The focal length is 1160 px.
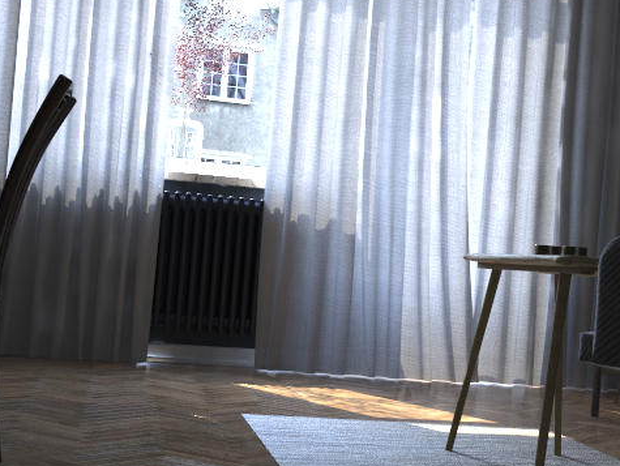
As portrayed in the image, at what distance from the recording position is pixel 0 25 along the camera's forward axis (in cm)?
492

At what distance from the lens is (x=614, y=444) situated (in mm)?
3514

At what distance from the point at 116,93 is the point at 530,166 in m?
1.87

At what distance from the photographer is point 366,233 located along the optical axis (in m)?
5.08

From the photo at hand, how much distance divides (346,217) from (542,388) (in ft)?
3.88

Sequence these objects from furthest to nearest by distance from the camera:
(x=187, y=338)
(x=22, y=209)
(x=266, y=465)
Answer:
(x=187, y=338) → (x=22, y=209) → (x=266, y=465)

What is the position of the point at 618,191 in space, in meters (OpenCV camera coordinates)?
(1.42, -0.19, 5.27)

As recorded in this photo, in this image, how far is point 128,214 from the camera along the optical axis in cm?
492

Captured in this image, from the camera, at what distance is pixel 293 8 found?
5085mm

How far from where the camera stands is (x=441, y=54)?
17.0 feet

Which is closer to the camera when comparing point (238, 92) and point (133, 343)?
point (133, 343)

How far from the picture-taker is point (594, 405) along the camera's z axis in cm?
420

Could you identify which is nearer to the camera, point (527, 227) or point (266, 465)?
point (266, 465)

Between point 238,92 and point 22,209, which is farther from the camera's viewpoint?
point 238,92

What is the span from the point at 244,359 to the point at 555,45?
2.01 metres

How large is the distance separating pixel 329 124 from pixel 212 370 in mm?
1174

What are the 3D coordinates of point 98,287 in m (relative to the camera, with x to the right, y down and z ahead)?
(-0.88, 0.23, 4.90)

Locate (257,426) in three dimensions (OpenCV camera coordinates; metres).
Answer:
(-0.15, 0.56, 3.35)

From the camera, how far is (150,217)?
4.96m

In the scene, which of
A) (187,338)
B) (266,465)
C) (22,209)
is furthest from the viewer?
(187,338)

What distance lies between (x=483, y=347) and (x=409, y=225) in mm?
663

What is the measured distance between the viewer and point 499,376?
522 cm

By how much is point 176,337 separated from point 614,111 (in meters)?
2.26
